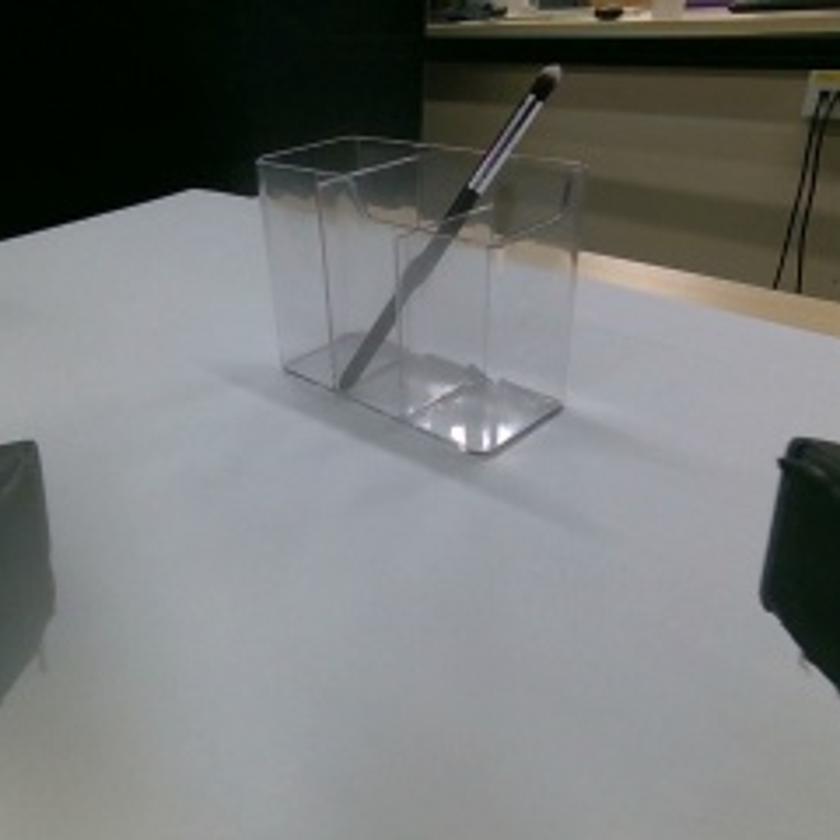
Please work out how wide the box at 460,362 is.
Close to 131 mm.
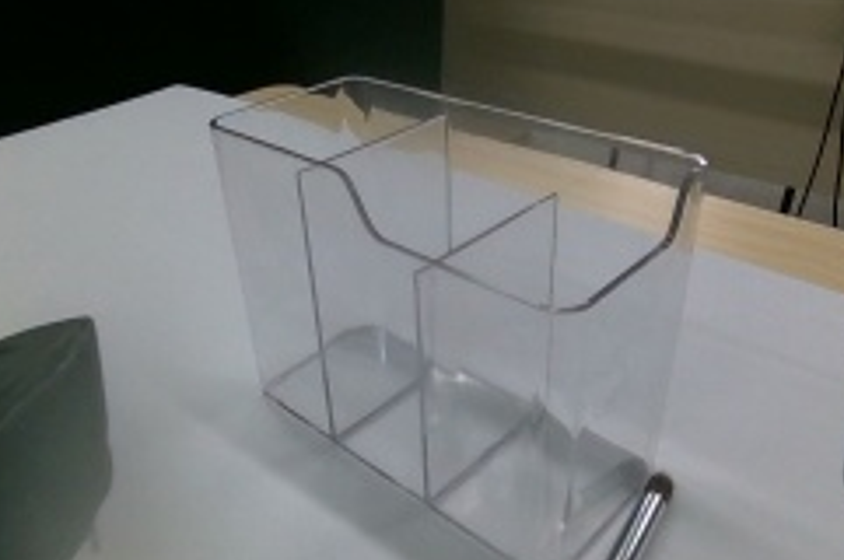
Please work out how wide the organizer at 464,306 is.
Close to 128 mm.
